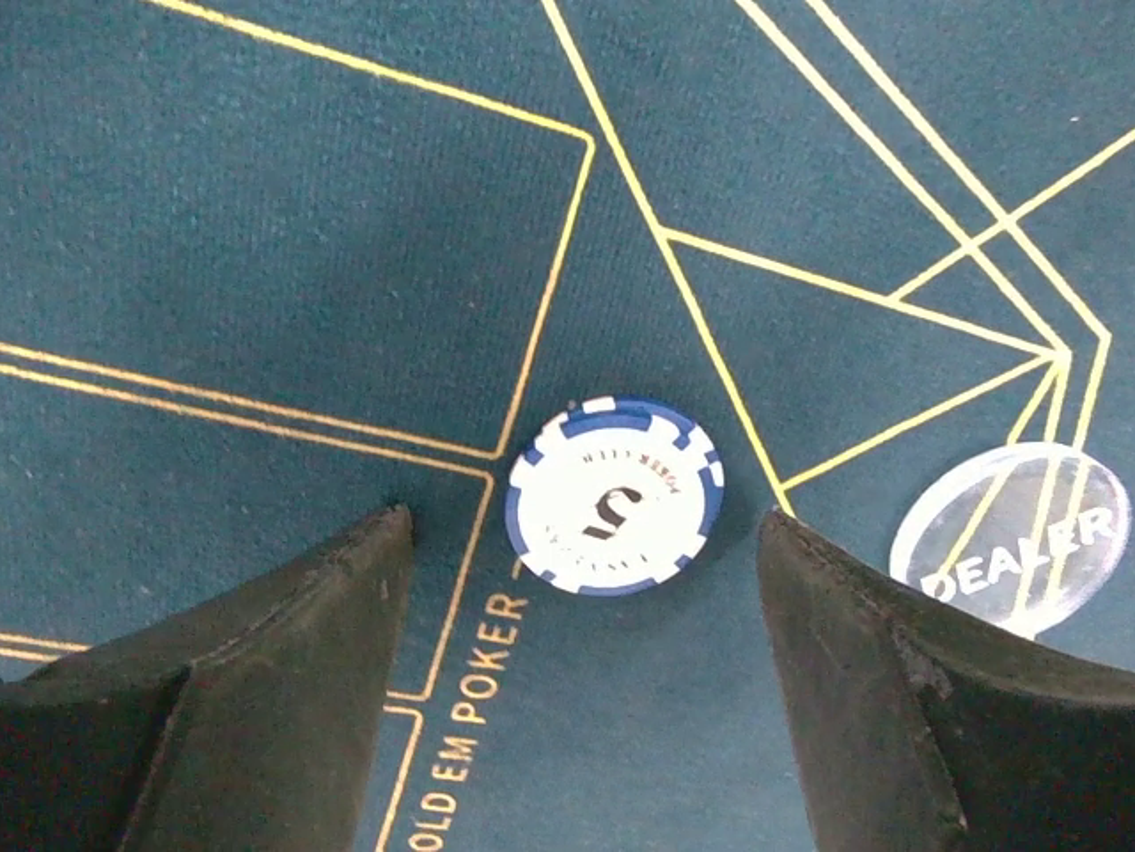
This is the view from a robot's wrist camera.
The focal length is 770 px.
Q1. What width must the gripper clear to close on the blue-and-white chip at (619, 480)?
1) 1.6 inches 2) 2.6 inches 3) 4.4 inches 4) 0.9 inches
A1. 1

Q2. How far does the camera sit from the blue-and-white chip at (619, 480)?
1) 5.6 inches 2) 2.9 inches
A2. 1

